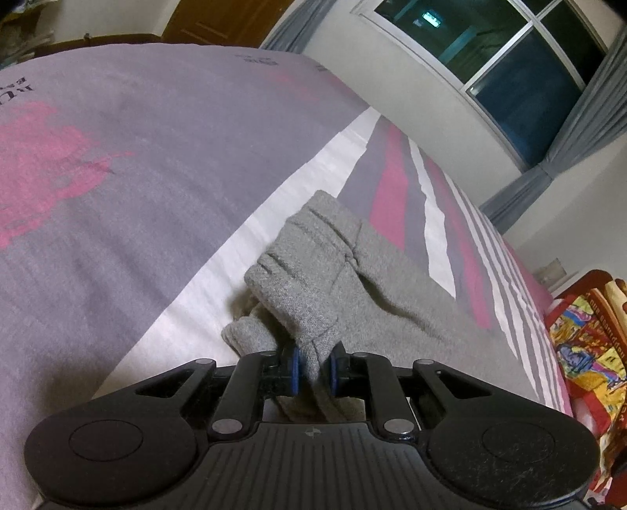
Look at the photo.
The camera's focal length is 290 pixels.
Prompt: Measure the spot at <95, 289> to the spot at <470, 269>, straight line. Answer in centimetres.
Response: 49.5 cm

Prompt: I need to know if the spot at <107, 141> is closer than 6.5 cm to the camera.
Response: no

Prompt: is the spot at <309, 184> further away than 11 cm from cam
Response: yes

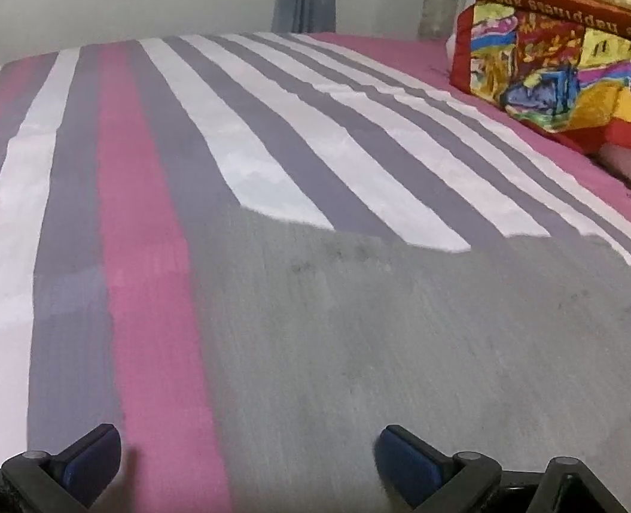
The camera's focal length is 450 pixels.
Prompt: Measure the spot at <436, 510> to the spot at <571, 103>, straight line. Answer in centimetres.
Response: 75.2 cm

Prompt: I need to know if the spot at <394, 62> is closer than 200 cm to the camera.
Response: yes

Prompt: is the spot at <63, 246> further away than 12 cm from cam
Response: yes

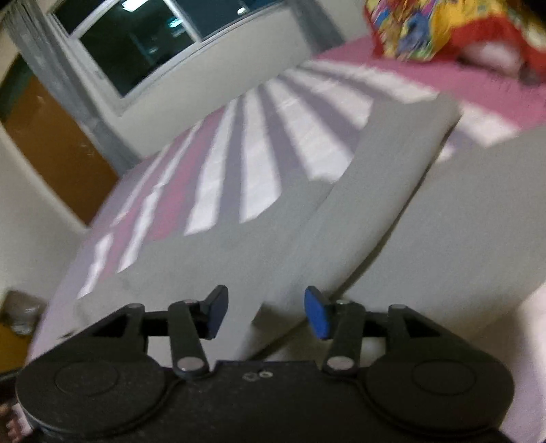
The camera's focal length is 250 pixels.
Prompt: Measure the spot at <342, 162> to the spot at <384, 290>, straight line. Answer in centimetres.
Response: 18.9 cm

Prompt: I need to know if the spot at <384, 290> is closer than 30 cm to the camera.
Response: yes

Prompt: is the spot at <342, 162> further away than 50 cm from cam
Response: no

